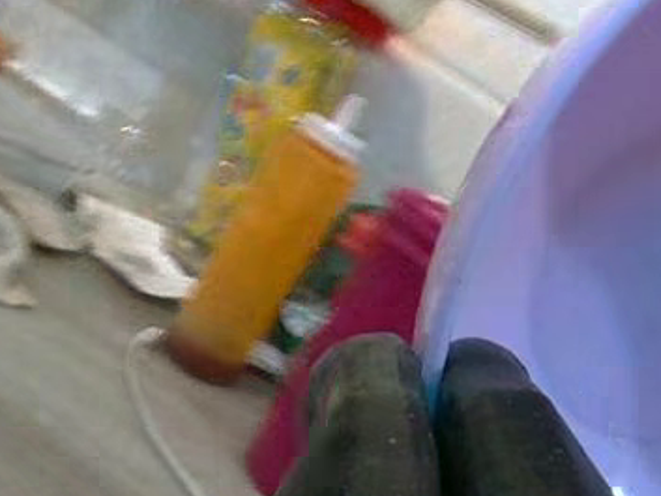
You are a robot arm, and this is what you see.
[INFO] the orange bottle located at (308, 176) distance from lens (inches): 16
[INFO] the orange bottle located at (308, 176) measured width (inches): 2
